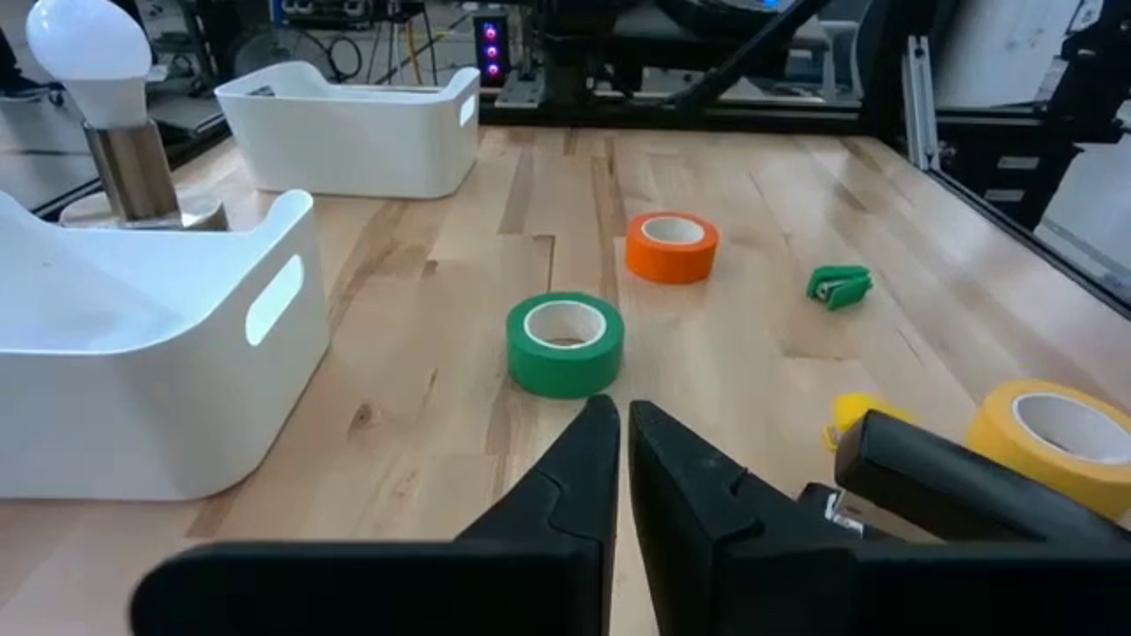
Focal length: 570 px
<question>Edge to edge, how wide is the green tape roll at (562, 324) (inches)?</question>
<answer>2.3 inches.</answer>
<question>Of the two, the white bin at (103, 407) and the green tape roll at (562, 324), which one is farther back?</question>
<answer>The green tape roll.</answer>
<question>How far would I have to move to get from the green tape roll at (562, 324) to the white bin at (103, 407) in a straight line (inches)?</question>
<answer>7.9 inches.</answer>
